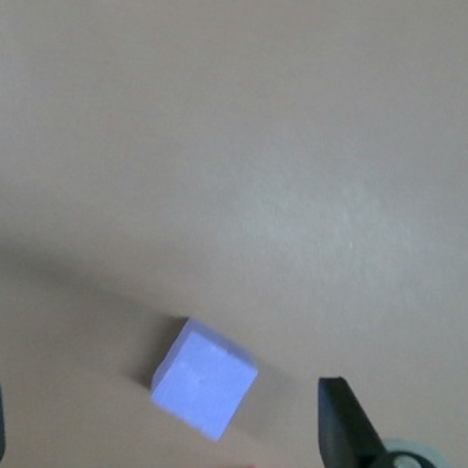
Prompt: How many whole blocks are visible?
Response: One

Prompt: How far across, left or right, is the purple block near (205, 377) from the jaws?
Response: Right by 1.9cm.

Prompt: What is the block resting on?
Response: A plain greyish-beige surface

Prompt: remaining fingertip advance to the purple block near (205, 377)?
Response: 20.9cm.

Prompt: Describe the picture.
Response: A small blue-purple block sits on a plain greyish-beige surface, with dark gripper parts showing at the bottom right and left edges.

